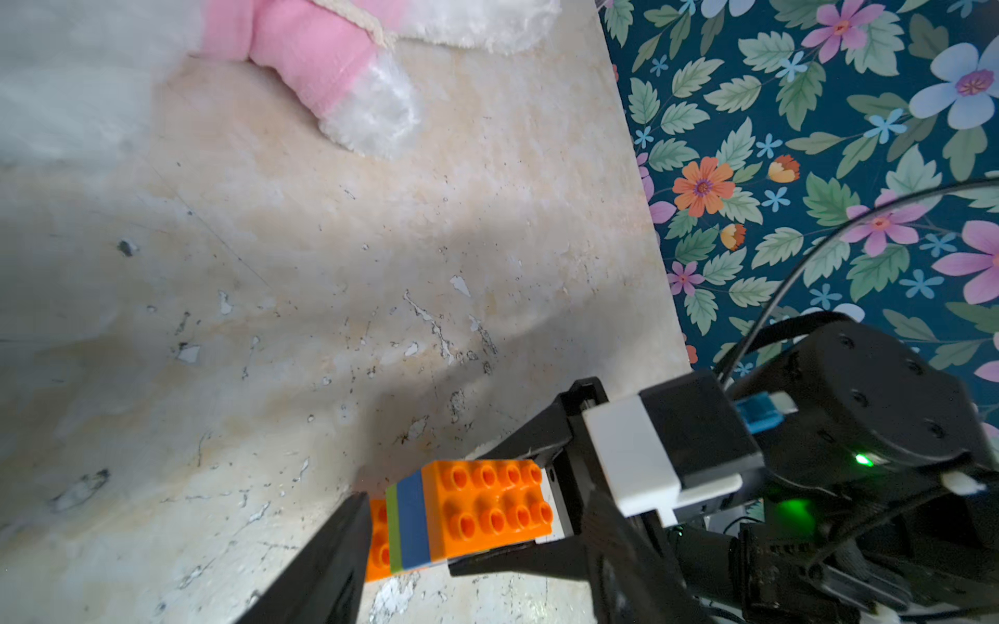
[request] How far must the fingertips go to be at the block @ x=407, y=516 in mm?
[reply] 46 mm
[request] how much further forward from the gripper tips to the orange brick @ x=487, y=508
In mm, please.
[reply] 21 mm
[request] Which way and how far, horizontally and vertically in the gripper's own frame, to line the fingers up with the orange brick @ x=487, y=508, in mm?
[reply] 2 mm to the right / 28 mm down
